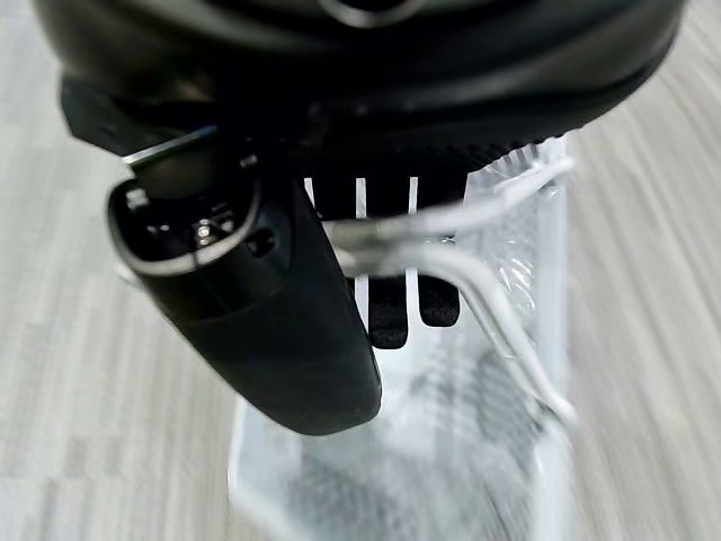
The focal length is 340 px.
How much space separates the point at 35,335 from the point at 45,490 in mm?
337

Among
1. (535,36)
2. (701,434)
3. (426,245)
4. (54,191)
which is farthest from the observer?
(54,191)

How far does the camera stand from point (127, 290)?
78.0 centimetres

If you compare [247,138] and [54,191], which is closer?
[247,138]

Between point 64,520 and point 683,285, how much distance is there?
122.8cm

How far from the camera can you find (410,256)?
10.5cm

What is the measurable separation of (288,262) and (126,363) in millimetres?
826

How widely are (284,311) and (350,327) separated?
0.02m

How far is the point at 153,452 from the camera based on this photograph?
2.089 feet

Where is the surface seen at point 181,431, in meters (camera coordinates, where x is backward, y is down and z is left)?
(-0.644, 0.285, 0.337)

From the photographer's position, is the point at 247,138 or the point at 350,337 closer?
the point at 247,138

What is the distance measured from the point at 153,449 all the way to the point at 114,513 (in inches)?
4.73

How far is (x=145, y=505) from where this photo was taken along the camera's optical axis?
60.3 centimetres

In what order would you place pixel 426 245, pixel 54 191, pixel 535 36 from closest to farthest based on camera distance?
1. pixel 535 36
2. pixel 426 245
3. pixel 54 191

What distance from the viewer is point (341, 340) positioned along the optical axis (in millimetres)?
78

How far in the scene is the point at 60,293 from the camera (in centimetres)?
80.2

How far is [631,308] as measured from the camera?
2.060ft

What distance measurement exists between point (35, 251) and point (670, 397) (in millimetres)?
1408

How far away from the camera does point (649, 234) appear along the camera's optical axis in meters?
0.68

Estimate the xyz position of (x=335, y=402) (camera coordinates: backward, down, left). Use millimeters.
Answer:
(-90, 32, 6)

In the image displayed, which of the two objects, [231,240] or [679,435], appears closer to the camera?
[231,240]

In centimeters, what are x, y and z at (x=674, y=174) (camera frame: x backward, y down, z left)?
(-72.5, -23.0, -67.7)

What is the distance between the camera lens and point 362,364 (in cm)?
8.7
